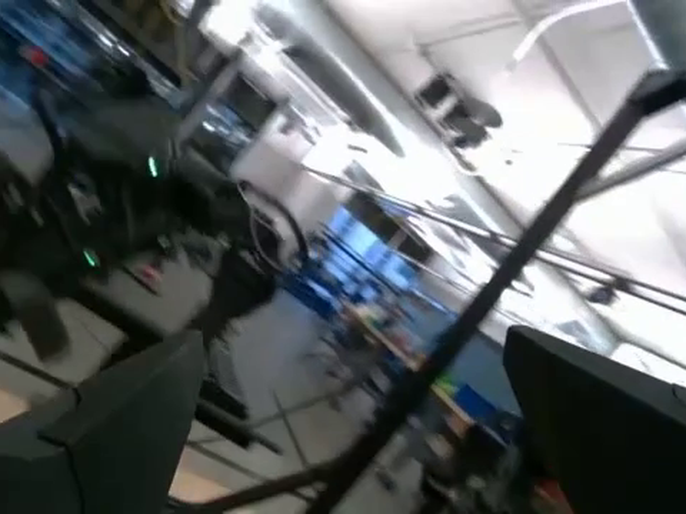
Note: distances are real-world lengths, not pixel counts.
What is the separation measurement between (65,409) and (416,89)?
4605 millimetres

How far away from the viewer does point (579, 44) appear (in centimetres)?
283.7

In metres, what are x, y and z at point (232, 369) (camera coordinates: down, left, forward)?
(0.283, 0.280, 1.145)

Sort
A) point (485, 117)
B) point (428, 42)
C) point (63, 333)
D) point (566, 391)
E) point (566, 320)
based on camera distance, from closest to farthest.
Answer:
point (566, 391)
point (63, 333)
point (485, 117)
point (428, 42)
point (566, 320)

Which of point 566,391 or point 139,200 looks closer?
point 566,391

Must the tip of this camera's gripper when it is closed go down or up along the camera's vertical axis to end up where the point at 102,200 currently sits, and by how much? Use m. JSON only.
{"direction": "up", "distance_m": 0.061}

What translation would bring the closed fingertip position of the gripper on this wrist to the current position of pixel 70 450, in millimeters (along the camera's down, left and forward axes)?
(5, 37, -54)

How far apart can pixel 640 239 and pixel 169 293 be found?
3949mm

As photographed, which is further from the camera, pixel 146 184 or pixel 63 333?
pixel 146 184

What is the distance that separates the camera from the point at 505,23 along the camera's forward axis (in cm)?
306.2

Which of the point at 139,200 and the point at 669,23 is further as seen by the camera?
the point at 669,23

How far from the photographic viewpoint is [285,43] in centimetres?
441.4

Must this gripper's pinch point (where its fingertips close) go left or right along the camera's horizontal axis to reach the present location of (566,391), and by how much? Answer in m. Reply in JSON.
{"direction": "right", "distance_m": 0.039}

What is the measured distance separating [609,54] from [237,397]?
113.08 inches

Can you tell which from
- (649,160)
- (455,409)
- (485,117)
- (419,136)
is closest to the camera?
(649,160)

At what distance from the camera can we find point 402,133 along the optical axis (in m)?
4.528

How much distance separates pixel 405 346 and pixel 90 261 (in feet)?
16.149

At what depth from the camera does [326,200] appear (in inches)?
210.26

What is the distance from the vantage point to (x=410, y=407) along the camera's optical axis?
764mm

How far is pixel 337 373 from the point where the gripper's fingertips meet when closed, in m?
5.339

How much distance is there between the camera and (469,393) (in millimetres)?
4110

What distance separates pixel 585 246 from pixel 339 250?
8.048ft

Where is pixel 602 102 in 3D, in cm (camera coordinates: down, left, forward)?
(-98.1, -163.6, 304.3)

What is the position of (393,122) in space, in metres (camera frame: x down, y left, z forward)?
(-1.280, -0.473, 4.447)

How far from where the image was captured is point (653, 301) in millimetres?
3022

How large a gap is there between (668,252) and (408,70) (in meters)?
2.576

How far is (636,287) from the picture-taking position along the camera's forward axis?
10.233 feet
